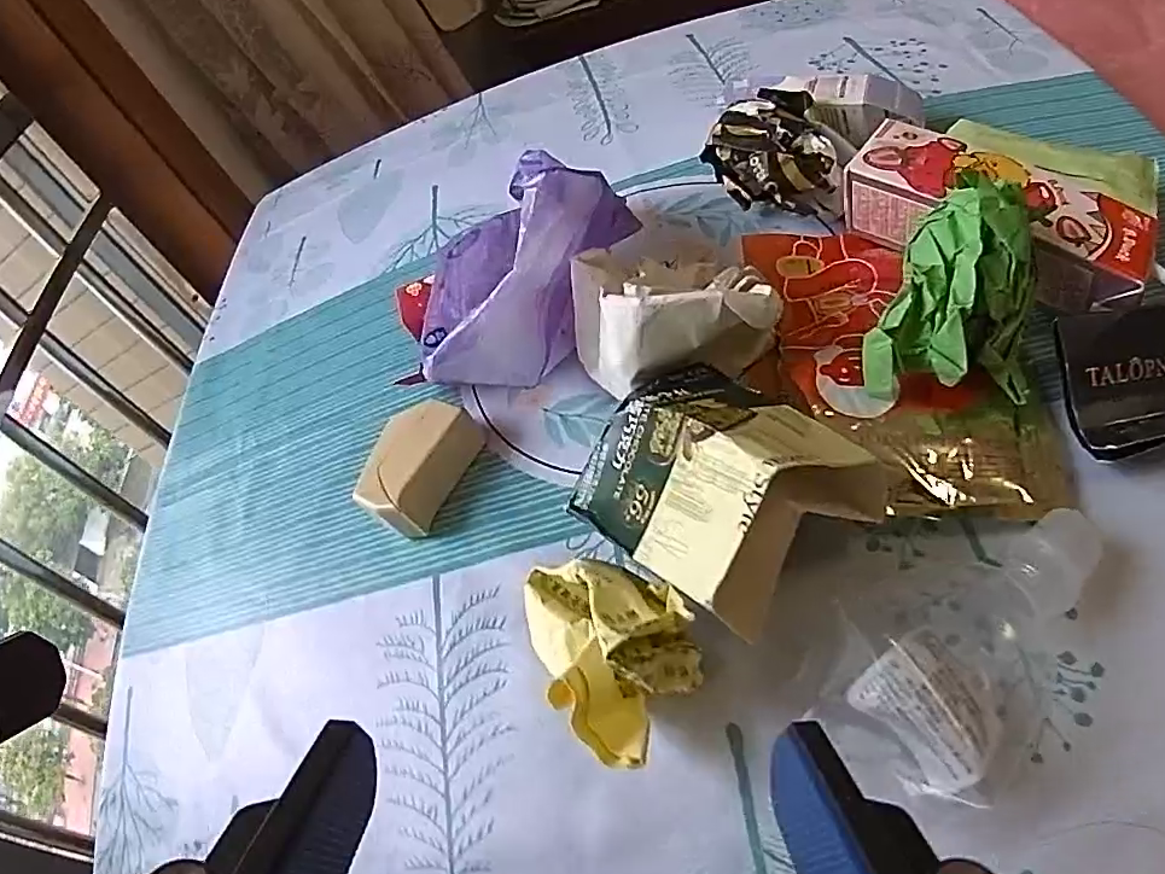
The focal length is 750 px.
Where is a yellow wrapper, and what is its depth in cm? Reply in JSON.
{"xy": [610, 635], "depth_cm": 21.6}
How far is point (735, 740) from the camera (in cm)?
25.5
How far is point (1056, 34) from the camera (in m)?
0.579
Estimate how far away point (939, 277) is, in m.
0.246
